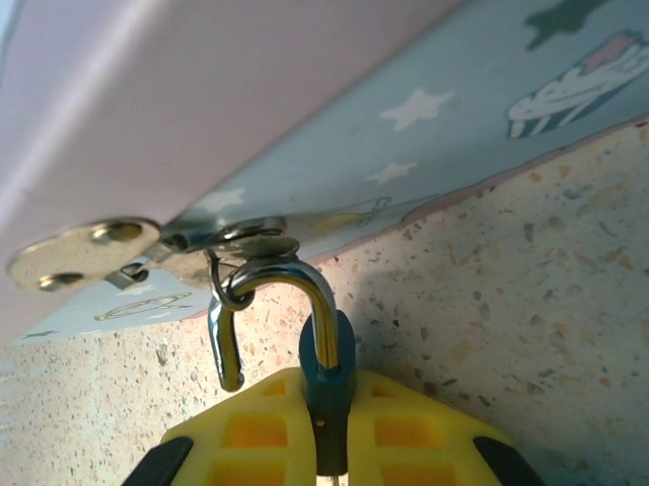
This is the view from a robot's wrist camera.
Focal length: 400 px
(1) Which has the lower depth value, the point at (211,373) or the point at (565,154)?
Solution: the point at (565,154)
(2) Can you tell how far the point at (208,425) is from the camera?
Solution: 2.7 inches
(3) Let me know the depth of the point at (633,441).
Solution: 2.5 inches
